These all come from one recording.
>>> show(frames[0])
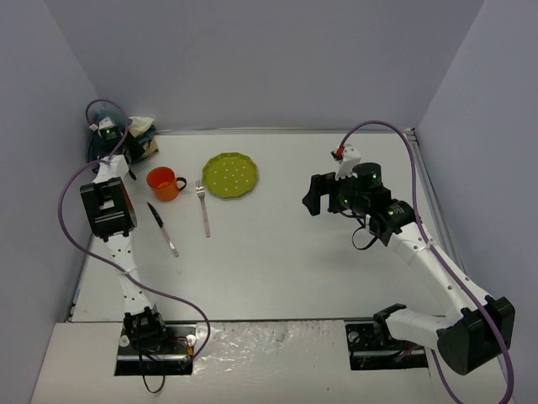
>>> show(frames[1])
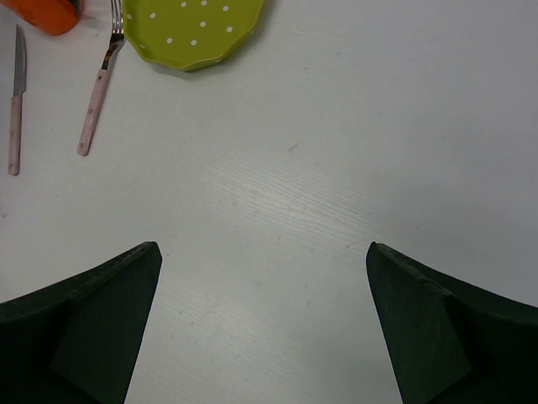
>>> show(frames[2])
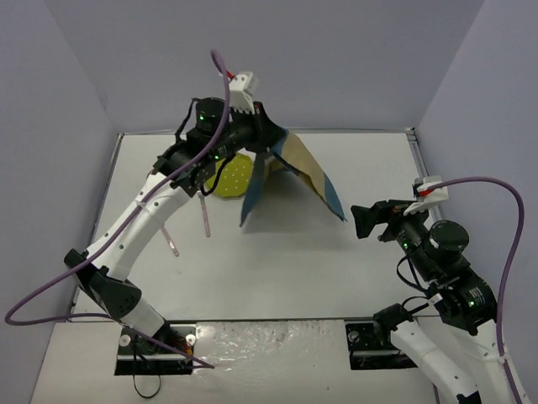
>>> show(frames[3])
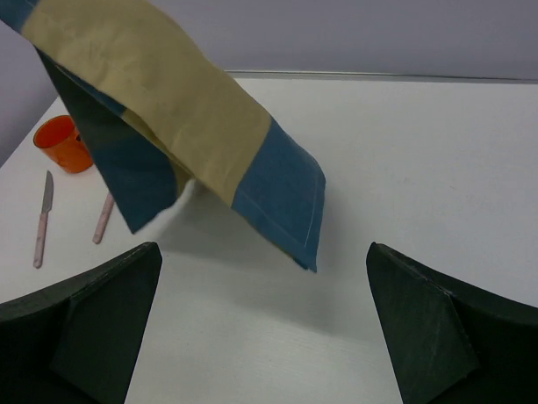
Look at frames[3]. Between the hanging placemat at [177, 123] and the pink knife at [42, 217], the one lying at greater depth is the pink knife.
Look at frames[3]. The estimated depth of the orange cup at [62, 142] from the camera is 62.7cm.
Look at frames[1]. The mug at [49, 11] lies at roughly 44.1cm from the camera.
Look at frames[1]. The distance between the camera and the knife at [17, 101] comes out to 47.2cm.
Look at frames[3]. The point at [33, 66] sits 83.5cm from the camera.
